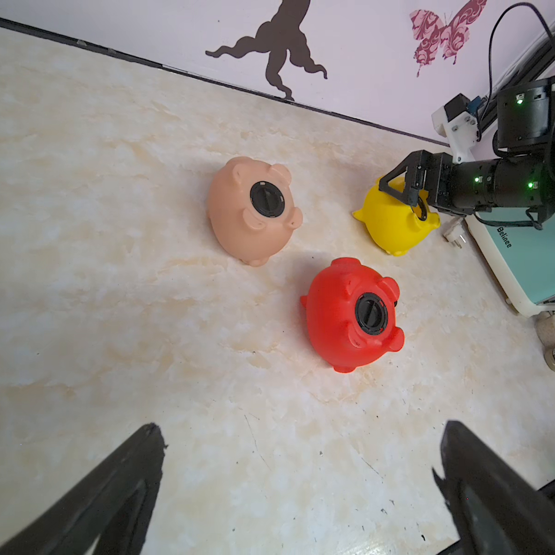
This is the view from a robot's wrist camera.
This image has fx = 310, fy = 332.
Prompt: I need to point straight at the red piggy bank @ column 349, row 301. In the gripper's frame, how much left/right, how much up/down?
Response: right 0.054 m / down 0.091 m

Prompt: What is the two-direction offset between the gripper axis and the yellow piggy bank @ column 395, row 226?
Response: right 0.146 m / down 0.073 m

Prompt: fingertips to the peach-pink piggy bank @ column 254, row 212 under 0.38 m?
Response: yes

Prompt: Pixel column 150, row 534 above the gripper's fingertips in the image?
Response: no

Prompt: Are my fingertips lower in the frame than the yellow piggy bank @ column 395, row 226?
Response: yes

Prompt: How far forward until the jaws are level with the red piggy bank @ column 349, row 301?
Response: 0.213 m

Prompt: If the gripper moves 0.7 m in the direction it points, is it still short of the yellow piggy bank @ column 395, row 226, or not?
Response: no

